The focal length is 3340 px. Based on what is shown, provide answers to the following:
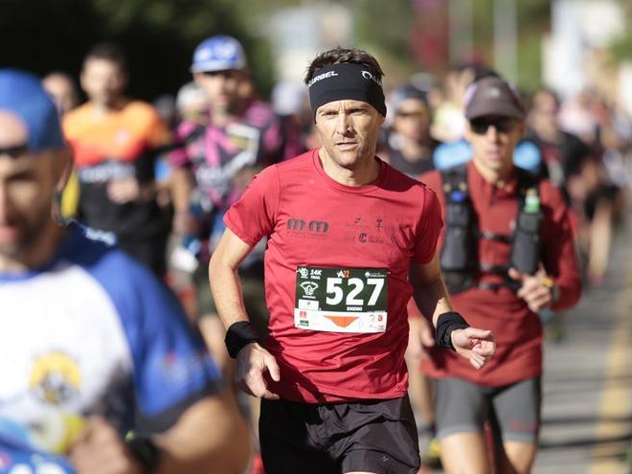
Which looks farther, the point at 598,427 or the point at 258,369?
the point at 598,427

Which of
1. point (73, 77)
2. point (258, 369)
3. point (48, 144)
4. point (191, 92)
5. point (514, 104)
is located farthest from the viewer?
point (73, 77)

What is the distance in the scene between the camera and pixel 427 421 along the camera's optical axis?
19.2 metres

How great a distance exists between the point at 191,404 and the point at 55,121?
0.61 meters

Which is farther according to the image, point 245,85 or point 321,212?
point 245,85

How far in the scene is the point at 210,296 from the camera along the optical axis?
60.4ft

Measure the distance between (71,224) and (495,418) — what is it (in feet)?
21.6

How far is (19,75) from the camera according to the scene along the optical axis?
6.41 metres

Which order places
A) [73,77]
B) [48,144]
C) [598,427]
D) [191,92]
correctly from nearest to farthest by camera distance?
[48,144], [598,427], [191,92], [73,77]

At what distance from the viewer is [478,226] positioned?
44.1 ft

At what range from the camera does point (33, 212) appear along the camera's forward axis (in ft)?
20.4

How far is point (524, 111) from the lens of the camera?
1352cm

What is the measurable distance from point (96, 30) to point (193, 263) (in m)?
60.4

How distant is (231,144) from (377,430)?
316 inches

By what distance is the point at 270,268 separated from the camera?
10.6 meters

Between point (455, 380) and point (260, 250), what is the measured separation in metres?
4.06

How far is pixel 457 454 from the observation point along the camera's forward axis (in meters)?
12.7

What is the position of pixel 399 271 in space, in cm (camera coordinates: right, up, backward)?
(26, -11, -1040)

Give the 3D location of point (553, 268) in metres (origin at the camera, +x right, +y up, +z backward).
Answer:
(0.96, -0.13, -13.60)

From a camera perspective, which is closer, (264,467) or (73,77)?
(264,467)

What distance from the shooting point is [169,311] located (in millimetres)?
6545

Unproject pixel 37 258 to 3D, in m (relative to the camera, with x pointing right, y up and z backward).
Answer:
(-0.53, -0.04, -6.39)

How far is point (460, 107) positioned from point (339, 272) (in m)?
12.3
